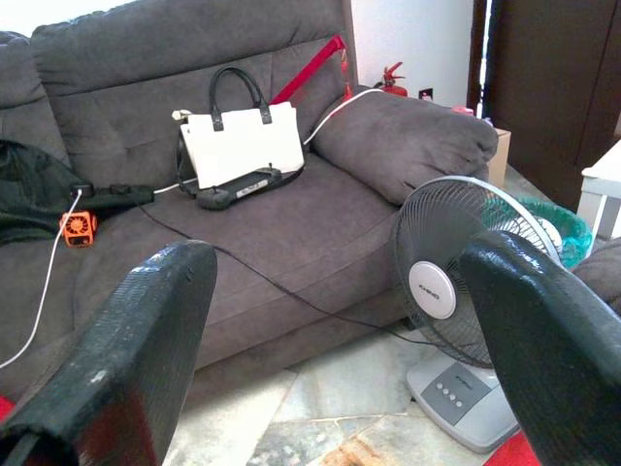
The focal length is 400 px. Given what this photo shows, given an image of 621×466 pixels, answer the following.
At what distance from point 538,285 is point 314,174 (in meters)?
0.931

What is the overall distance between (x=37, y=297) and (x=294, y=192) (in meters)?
0.548

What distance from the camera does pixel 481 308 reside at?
0.092 m

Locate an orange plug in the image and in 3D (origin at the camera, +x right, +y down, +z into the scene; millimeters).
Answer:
(78, 227), at (-525, -7, 894)

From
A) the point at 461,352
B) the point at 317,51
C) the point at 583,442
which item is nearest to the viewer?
the point at 583,442

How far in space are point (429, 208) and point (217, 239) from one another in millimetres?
414

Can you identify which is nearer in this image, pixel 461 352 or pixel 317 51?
pixel 461 352

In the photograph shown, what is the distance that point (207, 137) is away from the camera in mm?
953

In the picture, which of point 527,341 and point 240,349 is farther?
point 240,349

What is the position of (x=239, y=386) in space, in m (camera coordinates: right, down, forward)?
(-0.163, 0.355, 0.901)

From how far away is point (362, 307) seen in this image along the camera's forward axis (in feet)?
2.974

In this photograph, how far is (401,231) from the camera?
712 millimetres

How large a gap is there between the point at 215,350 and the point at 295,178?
43.8cm

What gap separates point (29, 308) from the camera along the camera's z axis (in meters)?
0.730

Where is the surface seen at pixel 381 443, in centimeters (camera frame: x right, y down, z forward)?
(15.2, 45.2, 84.0)

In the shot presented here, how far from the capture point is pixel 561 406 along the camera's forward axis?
6.5 centimetres

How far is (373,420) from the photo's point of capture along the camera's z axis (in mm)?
881

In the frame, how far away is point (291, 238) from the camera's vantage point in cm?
80.4
